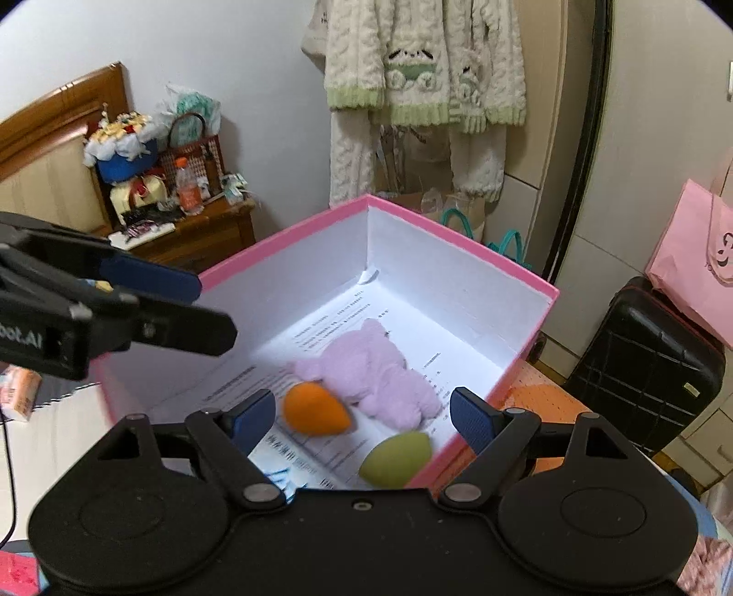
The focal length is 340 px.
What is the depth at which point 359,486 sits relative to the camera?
0.23 metres

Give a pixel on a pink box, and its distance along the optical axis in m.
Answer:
(293, 234), 0.279 m

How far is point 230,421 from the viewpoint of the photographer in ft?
0.31

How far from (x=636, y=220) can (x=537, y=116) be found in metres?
0.42

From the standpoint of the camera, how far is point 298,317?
0.34 meters

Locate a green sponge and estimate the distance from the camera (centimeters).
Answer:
(396,459), 21.6 centimeters

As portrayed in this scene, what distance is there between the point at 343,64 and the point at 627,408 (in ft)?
3.28

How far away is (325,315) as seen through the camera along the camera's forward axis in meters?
0.35

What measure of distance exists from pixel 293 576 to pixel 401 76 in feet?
2.67

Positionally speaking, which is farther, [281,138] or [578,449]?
[281,138]

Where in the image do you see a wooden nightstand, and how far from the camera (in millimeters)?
[193,234], 861 millimeters

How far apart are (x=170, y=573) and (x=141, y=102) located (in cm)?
128.4

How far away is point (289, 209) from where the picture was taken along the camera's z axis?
1392 mm

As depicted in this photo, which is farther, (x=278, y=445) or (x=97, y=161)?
(x=97, y=161)

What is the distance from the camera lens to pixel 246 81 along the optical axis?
3.121 feet

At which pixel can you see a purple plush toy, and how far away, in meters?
(371, 376), 0.260 meters

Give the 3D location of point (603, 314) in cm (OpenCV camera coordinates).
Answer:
(69.4, -1.2, 80.1)

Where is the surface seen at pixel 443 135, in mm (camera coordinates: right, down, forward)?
(284, -628, 1034)

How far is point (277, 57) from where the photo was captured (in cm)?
94.3

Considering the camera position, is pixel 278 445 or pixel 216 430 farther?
pixel 278 445

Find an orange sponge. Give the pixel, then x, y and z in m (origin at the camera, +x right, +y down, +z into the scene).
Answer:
(314, 411), at (-0.034, 0.068, 0.244)

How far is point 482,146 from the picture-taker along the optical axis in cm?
89.4
